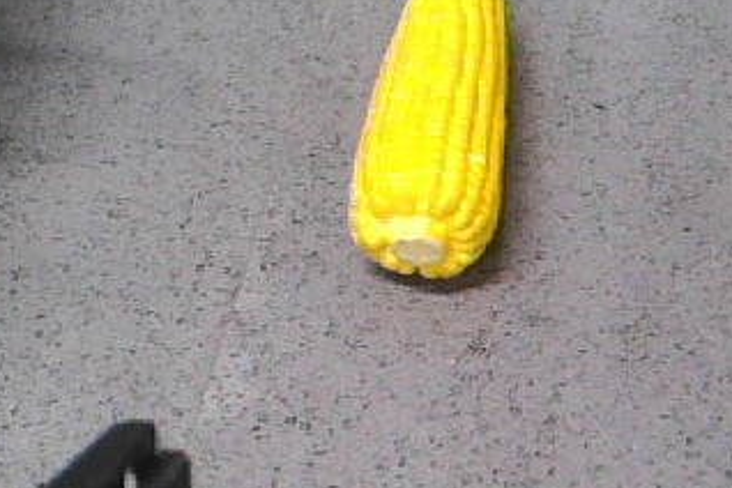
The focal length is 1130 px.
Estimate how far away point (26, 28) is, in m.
0.508
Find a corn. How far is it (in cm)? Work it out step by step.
Position in the image: (431, 150)
Edge pixels: (372, 105), (505, 119)
Size in the image = √((505 − 372)² + (119 − 105)²) = 134 px
Physical size ≈ 4.8 cm
Depth = focal length × physical size ÷ size in the image = 1130 × 4.8 ÷ 134 = 40.5 cm
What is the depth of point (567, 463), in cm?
33.7
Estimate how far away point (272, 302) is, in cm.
38.6
